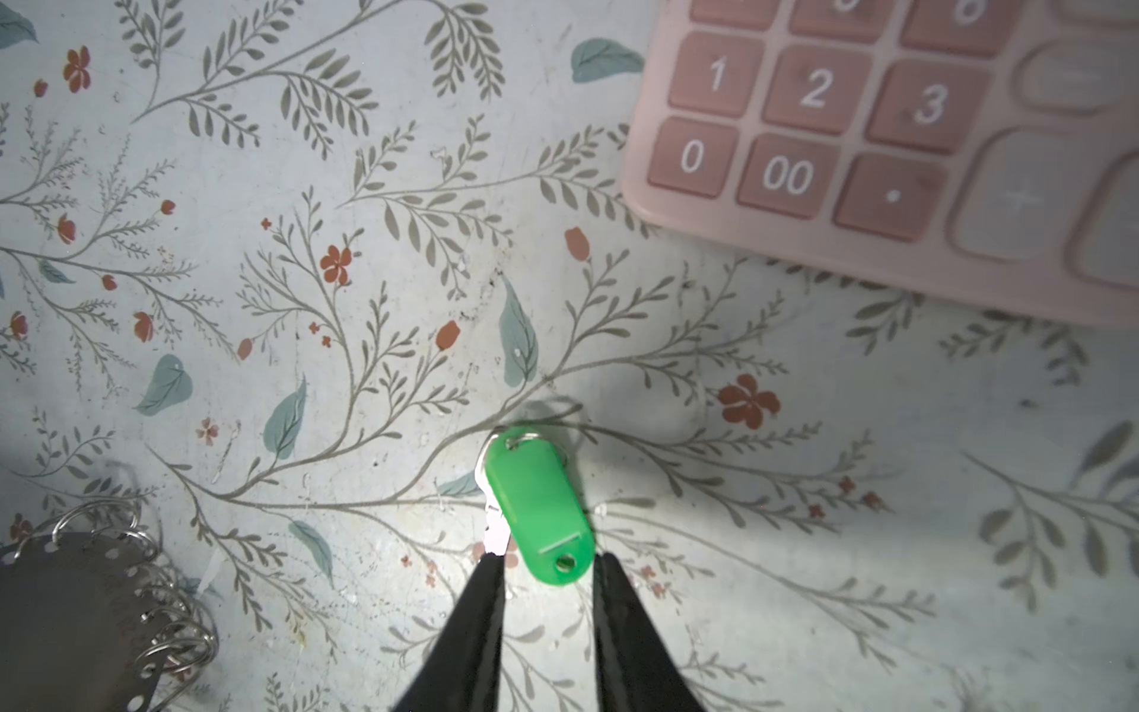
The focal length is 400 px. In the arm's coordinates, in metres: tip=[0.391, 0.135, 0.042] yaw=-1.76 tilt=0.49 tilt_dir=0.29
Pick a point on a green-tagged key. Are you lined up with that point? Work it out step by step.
Green-tagged key: at (519, 461)
Where the gripper would land: (565, 524)
Error right in the image ≈ -0.014 m
Error up in the image ≈ 0.018 m
Image right, in the arm's axes = (cos(yaw), sin(yaw)) = (cos(-1.76), sin(-1.76)) = (-0.188, -0.982)
Image up, in the arm's axes = (-sin(yaw), cos(yaw)) = (0.982, -0.188)
Move = error right × image right + error up × image up = -0.014 × (-0.188, -0.982) + 0.018 × (0.982, -0.188) = (0.020, 0.010) m
Goal = tip + move = (0.391, 0.135) + (0.020, 0.010) = (0.411, 0.145) m
Length of the move = √(0.020² + 0.010²) = 0.022 m
Lined up (within 0.02 m)? 0.022 ≥ 0.02, so no
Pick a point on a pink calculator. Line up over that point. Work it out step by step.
Pink calculator: at (907, 144)
Where the gripper would land: (565, 524)
Error right in the image ≈ 0.077 m
Error up in the image ≈ 0.090 m
Image right, in the arm's axes = (cos(yaw), sin(yaw)) = (cos(-1.76), sin(-1.76)) = (-0.188, -0.982)
Image up, in the arm's axes = (-sin(yaw), cos(yaw)) = (0.982, -0.188)
Move = error right × image right + error up × image up = 0.077 × (-0.188, -0.982) + 0.090 × (0.982, -0.188) = (0.074, -0.093) m
Goal = tip + move = (0.391, 0.135) + (0.074, -0.093) = (0.465, 0.042) m
Length of the move = √(0.074² + (-0.093)²) = 0.119 m
Lined up already (within 0.02 m)? 0.119 ≥ 0.02, so no
